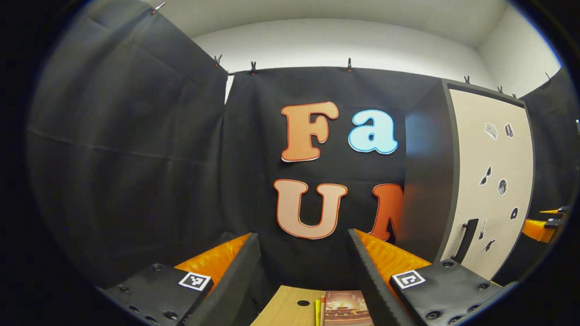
(1) Between point (348, 215) and point (182, 116), which is further from where the shot was taken? Use a full sentence.
Solution: Seen from the camera, of point (182, 116) and point (348, 215) the further one is point (348, 215).
(2) Check if point (348, 13) is closer to camera than point (224, 132). True or false?
Solution: False
(3) Find the real distance, not the image one, between point (182, 116) and point (211, 123). Use a full sentence.
Solution: The actual distance between point (182, 116) and point (211, 123) is close to 8.3 in.
(4) Let me know the depth of point (338, 247). Use a full sentence.
Solution: From the viewpoint of this photo, point (338, 247) is 32.1 in away.
(5) Depth reading at point (216, 76)? Use a full sentence.
Solution: The distance between the lens and point (216, 76) is 34.7 in.
(6) Quick one: depth of point (211, 123)? Use a full sentence.
Solution: Judging by eye, point (211, 123) is 34.6 in from the camera.
(7) Distance, point (224, 132) to point (338, 247)? Use a full sentence.
Solution: The actual distance between point (224, 132) and point (338, 247) is close to 36.2 in.
